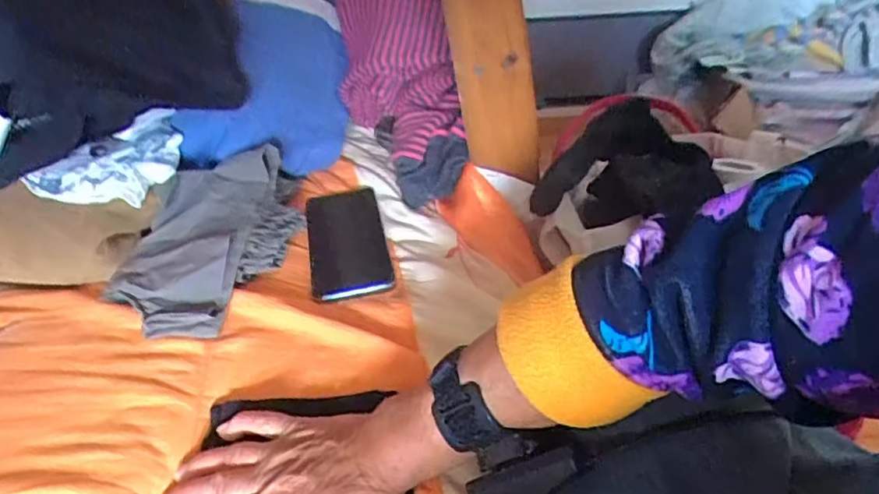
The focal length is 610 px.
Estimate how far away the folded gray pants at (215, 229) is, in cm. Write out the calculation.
Edges: (277, 149), (135, 310)
Physical size ≈ 20.4 cm
Apparent size = √((277 − 135)² + (310 − 149)²) = 215 px
Distance from the camera = focal length × physical size / apparent size = 610 × 20.4 / 215 = 57.9 cm
